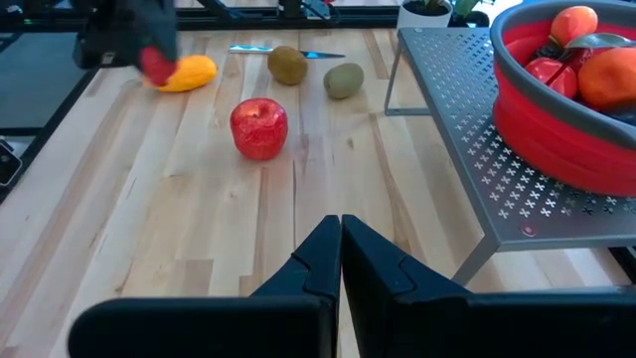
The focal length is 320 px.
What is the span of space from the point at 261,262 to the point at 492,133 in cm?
26.1

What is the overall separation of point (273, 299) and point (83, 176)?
1.617ft

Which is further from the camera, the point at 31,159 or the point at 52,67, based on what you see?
the point at 52,67

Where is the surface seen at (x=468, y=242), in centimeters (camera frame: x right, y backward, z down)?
(17.4, -36.9, 7.4)

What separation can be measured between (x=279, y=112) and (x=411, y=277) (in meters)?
0.370

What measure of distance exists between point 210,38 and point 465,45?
0.512 m

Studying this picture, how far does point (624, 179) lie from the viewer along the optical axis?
20.6cm

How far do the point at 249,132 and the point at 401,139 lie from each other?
22.4cm

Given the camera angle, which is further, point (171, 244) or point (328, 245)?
point (171, 244)

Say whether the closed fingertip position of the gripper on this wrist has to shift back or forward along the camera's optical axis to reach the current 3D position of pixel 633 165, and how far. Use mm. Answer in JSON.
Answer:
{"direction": "forward", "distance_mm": 83}

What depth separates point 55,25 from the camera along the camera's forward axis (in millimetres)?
675

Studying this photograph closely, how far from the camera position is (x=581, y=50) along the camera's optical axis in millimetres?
261

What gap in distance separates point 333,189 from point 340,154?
64mm

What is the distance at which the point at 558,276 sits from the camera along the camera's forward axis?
343mm

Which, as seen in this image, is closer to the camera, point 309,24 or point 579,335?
point 579,335

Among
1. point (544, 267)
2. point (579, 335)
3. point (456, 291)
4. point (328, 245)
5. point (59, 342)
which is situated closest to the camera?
point (579, 335)

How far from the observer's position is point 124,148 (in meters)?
0.461

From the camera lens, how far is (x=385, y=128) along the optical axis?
19.53 inches

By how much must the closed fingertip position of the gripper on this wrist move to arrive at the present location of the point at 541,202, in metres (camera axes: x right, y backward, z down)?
(0.157, -0.130, 0.000)

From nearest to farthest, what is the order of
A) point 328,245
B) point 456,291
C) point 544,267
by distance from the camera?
point 456,291, point 328,245, point 544,267

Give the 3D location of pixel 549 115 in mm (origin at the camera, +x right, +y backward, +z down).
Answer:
(146, -202, -39)

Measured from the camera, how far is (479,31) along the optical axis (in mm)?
415

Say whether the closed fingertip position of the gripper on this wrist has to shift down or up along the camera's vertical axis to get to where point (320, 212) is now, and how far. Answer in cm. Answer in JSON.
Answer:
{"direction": "down", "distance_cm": 2.4}

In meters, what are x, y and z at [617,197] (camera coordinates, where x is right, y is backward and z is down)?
(0.227, -0.241, 0.015)

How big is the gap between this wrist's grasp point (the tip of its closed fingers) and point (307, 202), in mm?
295

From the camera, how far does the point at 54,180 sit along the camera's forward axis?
42.1 cm

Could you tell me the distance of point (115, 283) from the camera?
331 millimetres
